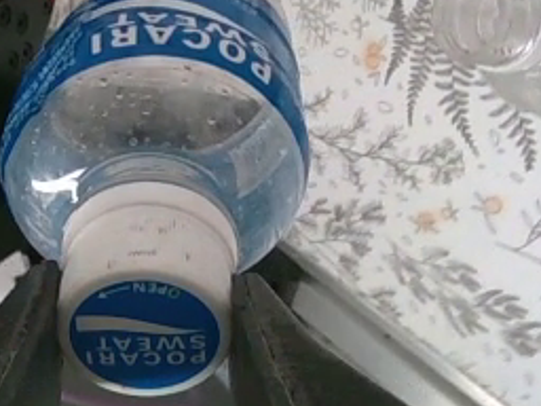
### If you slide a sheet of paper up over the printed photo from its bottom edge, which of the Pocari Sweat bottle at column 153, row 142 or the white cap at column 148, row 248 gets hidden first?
the white cap

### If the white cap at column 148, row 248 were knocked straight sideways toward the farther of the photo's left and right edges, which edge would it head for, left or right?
right

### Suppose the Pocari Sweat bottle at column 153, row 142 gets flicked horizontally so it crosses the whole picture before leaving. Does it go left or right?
right

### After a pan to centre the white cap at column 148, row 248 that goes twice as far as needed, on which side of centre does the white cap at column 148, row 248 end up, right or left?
right

